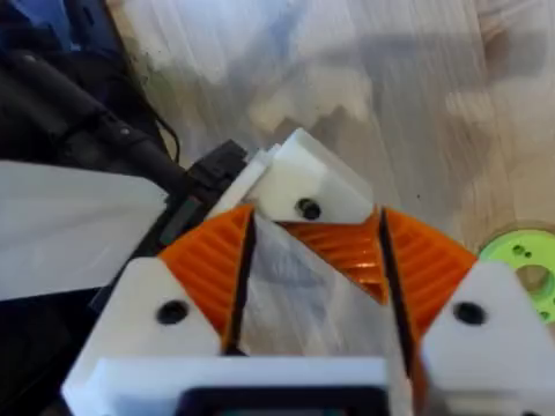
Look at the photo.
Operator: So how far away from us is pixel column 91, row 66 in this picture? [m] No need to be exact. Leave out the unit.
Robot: 0.34
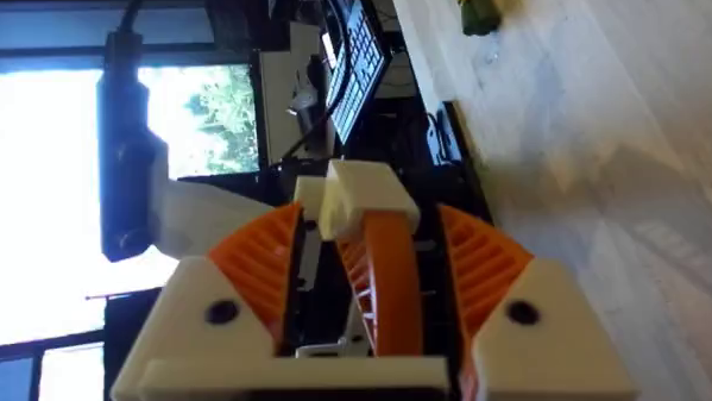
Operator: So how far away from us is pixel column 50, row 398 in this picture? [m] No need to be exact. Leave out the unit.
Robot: 2.17
